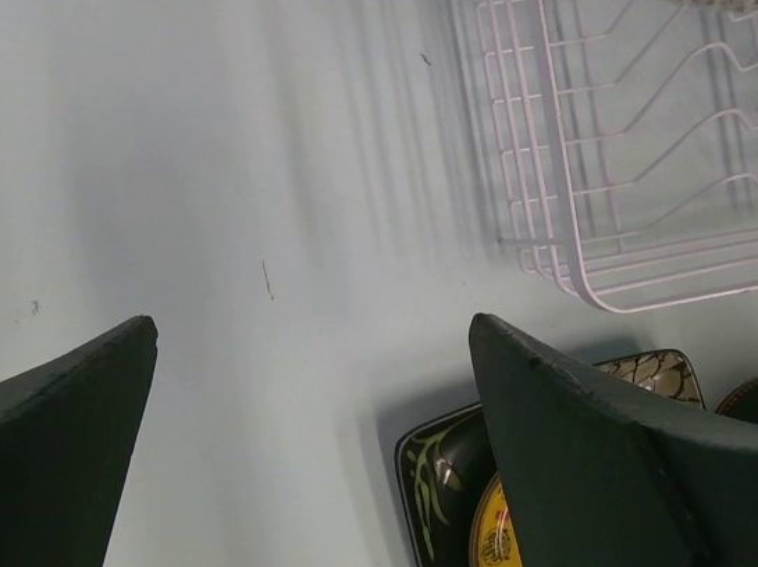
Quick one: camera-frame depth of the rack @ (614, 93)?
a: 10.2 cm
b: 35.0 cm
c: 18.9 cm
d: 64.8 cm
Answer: b
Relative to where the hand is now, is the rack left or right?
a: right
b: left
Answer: a
